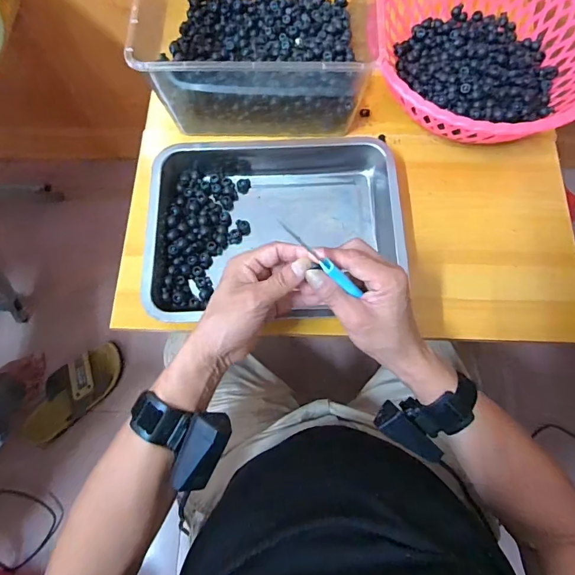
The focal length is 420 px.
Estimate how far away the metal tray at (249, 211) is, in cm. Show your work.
Opposite edges: (146, 233), (403, 225)
Actual size: about 33.6 cm
Apparent size = sqrt((403 - 146)^2 + (233 - 225)^2) = 257 px
Distance from the camera = focal length * actual size / apparent size = 420 * 33.6 / 257 = 54.9 cm
